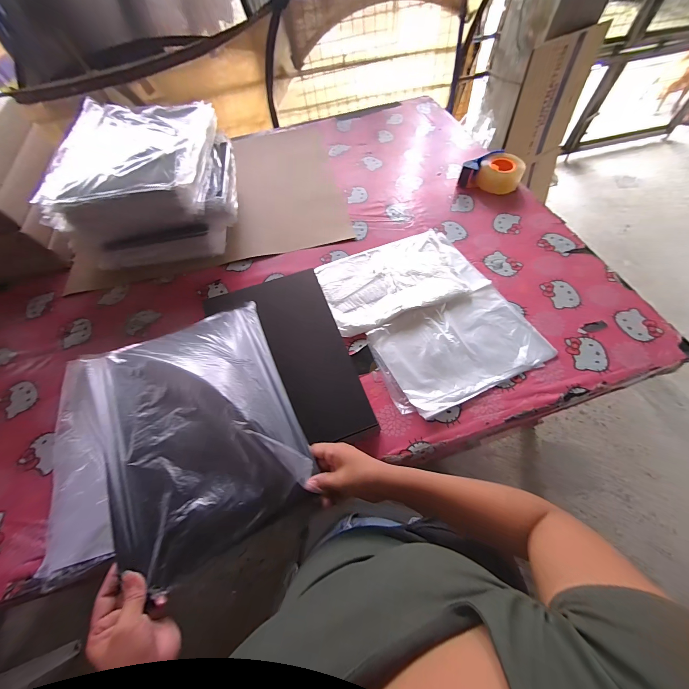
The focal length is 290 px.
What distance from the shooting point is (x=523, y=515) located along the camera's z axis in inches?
12.57

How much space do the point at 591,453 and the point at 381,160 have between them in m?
1.484

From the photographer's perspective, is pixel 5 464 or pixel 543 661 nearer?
pixel 543 661

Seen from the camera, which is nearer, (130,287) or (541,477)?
(130,287)

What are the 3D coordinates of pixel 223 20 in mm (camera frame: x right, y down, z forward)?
(-557, -1496, 1345)

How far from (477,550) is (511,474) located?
1.092 m

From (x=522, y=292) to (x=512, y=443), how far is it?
90.1cm

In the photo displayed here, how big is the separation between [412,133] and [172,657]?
1351mm

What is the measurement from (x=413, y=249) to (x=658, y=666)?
714mm

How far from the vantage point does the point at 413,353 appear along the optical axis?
1.978 feet

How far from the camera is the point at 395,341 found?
62.1cm

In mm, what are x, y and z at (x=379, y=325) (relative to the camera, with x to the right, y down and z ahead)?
(75, -42, 627)

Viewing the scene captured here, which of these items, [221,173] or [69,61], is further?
[69,61]

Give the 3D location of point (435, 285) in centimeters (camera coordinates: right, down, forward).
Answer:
(20.8, -13.6, 66.8)

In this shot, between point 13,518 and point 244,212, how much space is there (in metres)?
0.768

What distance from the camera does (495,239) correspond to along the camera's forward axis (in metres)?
0.759

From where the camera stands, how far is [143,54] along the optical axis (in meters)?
1.232

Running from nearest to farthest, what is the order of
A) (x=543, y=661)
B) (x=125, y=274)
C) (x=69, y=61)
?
(x=543, y=661), (x=125, y=274), (x=69, y=61)

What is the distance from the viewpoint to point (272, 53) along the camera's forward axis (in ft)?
4.376

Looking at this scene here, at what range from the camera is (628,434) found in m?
1.311

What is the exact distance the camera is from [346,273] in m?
0.708

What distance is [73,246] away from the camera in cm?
72.1

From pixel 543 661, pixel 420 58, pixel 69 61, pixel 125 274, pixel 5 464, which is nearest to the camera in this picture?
pixel 543 661
